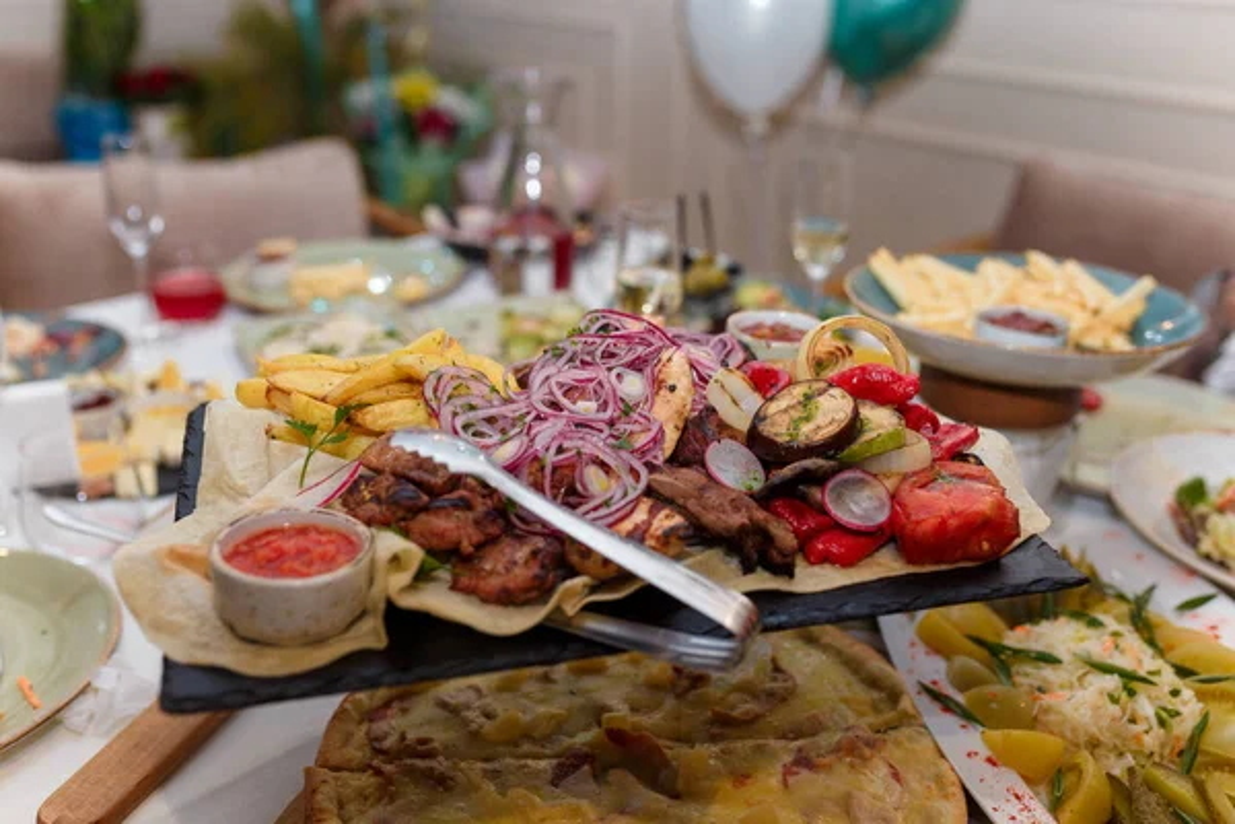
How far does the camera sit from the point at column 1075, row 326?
It's 46.6 inches away.
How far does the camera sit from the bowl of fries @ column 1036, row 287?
It's 49.4 inches away.
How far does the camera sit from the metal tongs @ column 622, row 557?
It's 30.3 inches away.
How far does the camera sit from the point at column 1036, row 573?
It's 33.4 inches away.
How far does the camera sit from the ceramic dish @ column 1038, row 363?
It's 42.9 inches away.
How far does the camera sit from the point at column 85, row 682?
It's 37.7 inches away.
